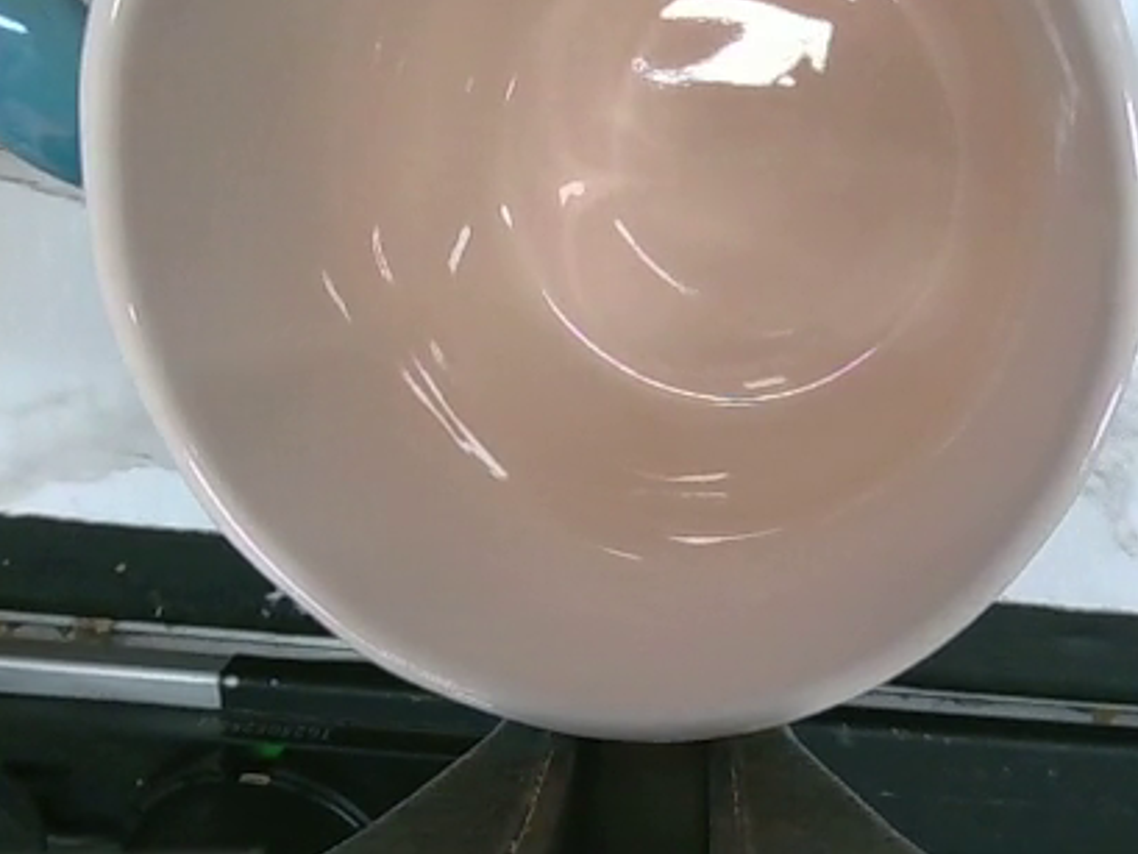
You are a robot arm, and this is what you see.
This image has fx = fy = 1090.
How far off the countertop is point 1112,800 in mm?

0mm

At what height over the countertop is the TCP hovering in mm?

92mm

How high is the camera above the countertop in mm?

214mm

